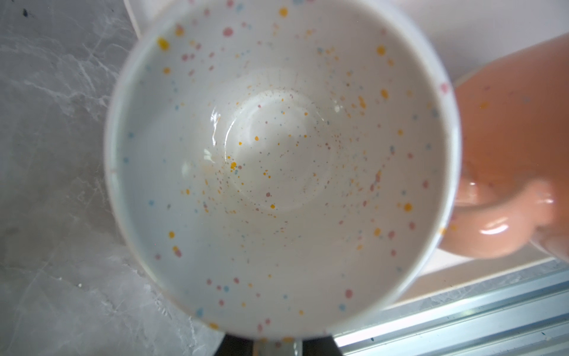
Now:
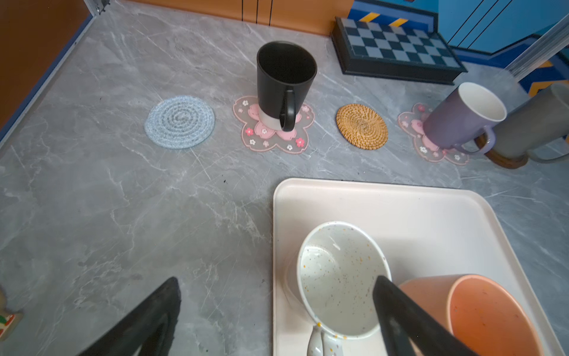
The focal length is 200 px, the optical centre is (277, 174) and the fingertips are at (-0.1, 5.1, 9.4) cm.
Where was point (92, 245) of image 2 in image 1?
out of view
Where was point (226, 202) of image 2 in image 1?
[58, 61]
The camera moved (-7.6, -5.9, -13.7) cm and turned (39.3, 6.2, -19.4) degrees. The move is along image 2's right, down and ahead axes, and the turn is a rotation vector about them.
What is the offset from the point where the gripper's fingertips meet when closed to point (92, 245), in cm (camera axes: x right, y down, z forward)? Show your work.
In image 1: out of view, so can't triangulate
Depth ≈ 24.0 cm
Right of the camera ≈ -22.2 cm
Down from the camera ≈ 8.0 cm
Offset = (right, down, depth) - fingertips = (-22.2, 8.0, 24.0) - (-0.1, 5.1, 9.4) = (-22.1, 2.9, 14.6) cm
Would closing now pinch that exact spot? no
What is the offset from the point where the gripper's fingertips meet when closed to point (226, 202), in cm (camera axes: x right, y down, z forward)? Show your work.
In image 1: (58, 61)
Lens distortion: small
Without the rotation = (58, 61) rotated by (-39.3, -6.2, 19.4) degrees = (87, 143)
Disparity in x = 87 - 226 = -139 px
Pixels from centre = 87 - 277 = -190 px
Depth = (focal length * move right - pixels from centre * move ahead) / disparity = (200 * (-7.6) - (-190) * (-13.7)) / (-139) = (-1520 - 2603) / (-139) = -4123 / (-139) = 29.7 cm
Right of the camera ≈ -7.5 cm
Down from the camera ≈ 3.9 cm
Offset = (right, down, depth) - fingertips = (-7.5, 3.9, 29.7) - (-0.1, 5.1, 9.4) = (-7.4, -1.2, 20.3) cm
Would closing now pinch that exact spot? no
